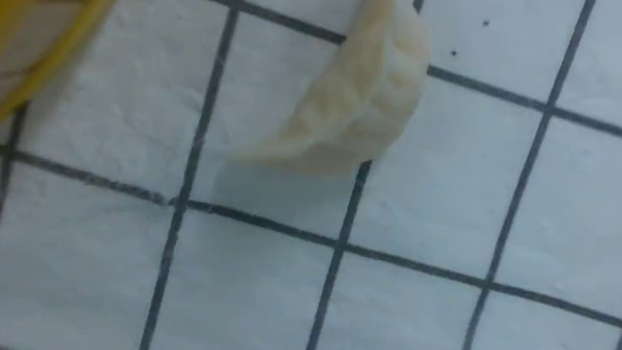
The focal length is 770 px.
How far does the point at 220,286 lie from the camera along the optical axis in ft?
0.649

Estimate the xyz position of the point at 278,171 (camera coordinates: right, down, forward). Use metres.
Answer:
(-0.008, -0.001, 0.192)

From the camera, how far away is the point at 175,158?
0.194 meters

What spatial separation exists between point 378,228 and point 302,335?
0.112 ft

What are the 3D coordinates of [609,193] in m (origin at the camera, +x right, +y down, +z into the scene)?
(0.077, 0.004, 0.194)

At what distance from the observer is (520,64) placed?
19.1 centimetres

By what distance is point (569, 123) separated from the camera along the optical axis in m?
0.193

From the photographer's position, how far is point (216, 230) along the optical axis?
0.196m

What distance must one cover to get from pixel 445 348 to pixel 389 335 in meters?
0.015

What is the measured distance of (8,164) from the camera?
19.4 cm

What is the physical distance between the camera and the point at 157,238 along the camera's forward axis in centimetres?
19.6

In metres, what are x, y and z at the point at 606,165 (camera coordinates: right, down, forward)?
(0.076, -0.003, 0.194)

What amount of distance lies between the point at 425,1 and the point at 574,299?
0.086m

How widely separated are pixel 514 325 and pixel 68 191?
0.384ft

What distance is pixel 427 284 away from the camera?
198 mm

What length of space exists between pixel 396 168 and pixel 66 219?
0.081 metres

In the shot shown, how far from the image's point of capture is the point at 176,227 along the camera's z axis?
0.196m

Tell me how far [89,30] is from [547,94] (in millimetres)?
110
